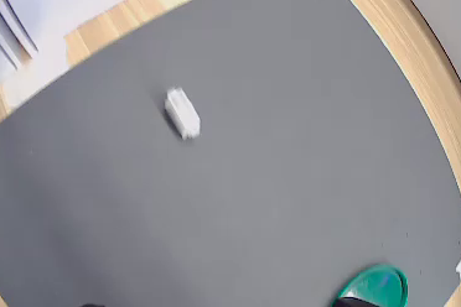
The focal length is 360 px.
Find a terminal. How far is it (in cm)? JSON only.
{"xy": [182, 114], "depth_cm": 21.3}
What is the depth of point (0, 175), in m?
0.202
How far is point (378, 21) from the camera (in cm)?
28.3
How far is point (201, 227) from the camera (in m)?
0.217
